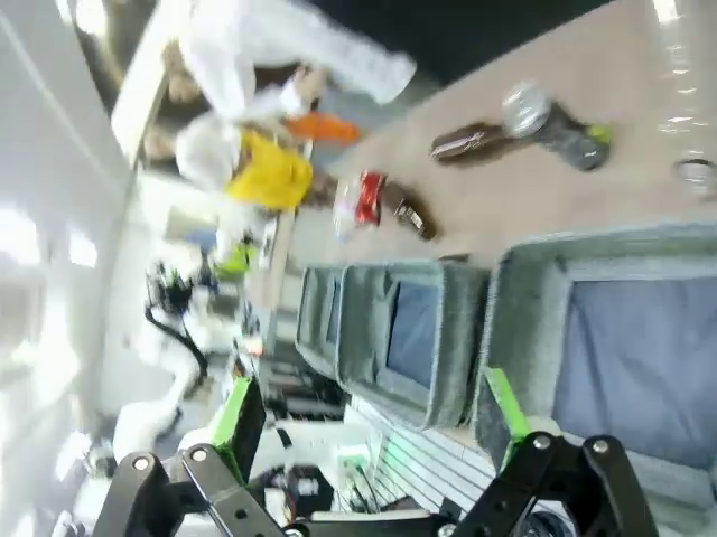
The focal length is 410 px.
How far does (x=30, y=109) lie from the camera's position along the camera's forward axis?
2.157m

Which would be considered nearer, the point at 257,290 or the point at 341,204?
the point at 341,204

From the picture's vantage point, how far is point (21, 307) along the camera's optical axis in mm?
2603

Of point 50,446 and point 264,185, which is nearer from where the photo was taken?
point 264,185

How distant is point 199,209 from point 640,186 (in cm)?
547.2

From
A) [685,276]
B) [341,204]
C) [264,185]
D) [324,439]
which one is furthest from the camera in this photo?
[264,185]

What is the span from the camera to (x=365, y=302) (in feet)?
2.446

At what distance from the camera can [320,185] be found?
2503mm

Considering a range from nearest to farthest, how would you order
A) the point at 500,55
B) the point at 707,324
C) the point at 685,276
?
the point at 707,324 < the point at 685,276 < the point at 500,55

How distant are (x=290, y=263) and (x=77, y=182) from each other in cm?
259.5

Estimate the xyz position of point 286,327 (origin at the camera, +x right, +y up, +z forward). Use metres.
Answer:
(-0.510, -0.342, 2.801)

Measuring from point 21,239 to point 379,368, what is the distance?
3.327 meters

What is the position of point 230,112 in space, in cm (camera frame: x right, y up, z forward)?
(-38.7, 49.8, 111.2)

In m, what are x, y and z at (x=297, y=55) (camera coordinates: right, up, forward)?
(-0.167, 0.604, 0.981)

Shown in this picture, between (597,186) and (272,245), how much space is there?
2.469 m

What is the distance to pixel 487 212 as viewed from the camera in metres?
0.565

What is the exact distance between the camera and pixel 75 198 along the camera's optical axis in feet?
10.891

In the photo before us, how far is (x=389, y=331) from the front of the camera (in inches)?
29.30

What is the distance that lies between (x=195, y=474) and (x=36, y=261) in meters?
3.888

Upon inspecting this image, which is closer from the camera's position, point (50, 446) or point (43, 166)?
point (43, 166)

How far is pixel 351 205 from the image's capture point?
1067 mm

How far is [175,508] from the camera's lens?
89 mm

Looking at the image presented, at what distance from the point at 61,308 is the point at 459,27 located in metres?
4.311
